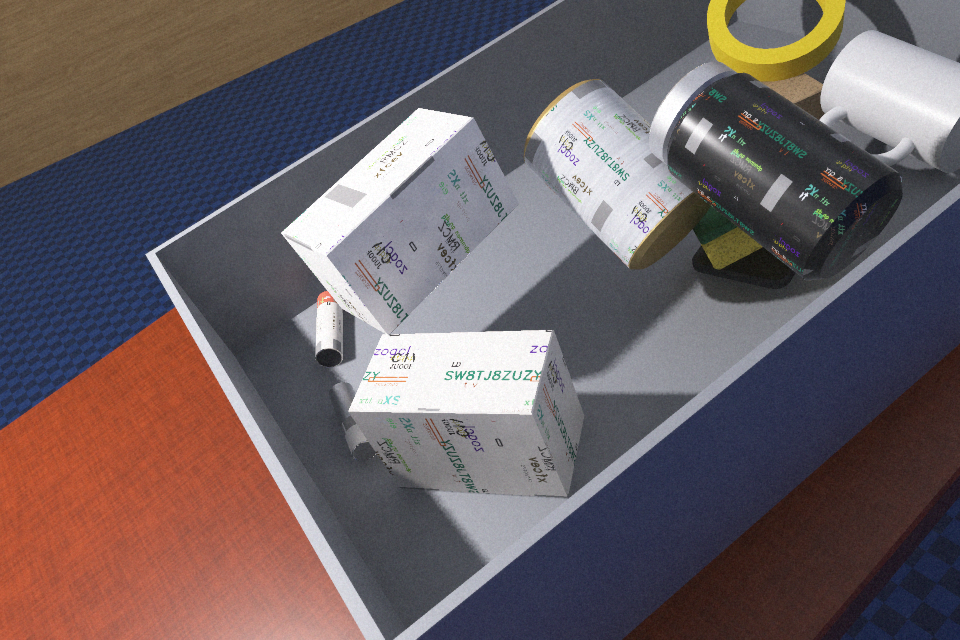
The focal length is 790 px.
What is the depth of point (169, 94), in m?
2.977
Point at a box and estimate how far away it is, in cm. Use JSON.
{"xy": [472, 412], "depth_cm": 42.5}
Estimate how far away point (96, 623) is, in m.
0.513
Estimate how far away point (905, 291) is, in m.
0.392
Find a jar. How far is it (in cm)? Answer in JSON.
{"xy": [774, 170], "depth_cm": 39.7}
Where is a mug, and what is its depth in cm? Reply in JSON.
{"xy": [897, 98], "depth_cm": 53.8}
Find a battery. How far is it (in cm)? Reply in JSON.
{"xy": [329, 331], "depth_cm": 61.4}
